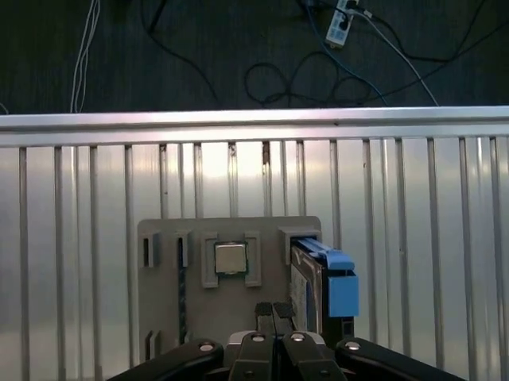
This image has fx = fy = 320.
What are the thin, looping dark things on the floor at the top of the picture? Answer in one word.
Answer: Cables
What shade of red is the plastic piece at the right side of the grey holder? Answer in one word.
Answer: Blue
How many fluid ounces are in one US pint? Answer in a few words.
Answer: 16 fluid ounces
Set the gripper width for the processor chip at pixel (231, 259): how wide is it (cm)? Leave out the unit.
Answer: 3.4
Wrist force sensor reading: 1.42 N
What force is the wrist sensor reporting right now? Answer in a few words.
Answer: 1.42 N
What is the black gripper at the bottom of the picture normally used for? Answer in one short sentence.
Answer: It is used to grasp and move objects.
